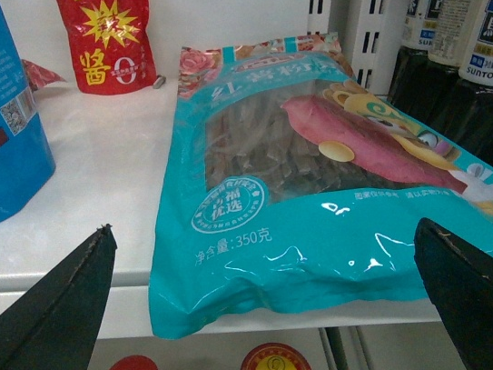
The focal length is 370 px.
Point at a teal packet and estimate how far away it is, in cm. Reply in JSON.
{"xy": [300, 184], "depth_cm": 19.6}
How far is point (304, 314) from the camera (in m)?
0.178
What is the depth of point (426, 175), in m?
0.198
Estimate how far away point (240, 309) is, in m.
0.164
